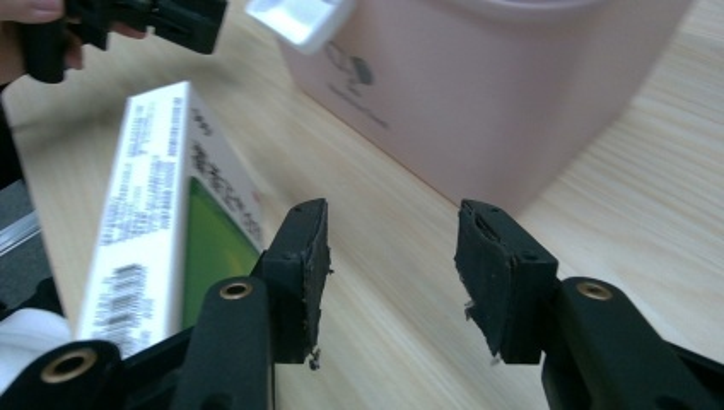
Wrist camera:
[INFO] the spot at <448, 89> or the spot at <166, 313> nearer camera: The spot at <166, 313>.
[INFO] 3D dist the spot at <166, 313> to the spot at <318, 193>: 14 centimeters.
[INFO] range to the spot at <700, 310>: 17 centimeters.
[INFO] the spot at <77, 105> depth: 34 centimeters.
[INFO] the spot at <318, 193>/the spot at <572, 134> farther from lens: The spot at <318, 193>.
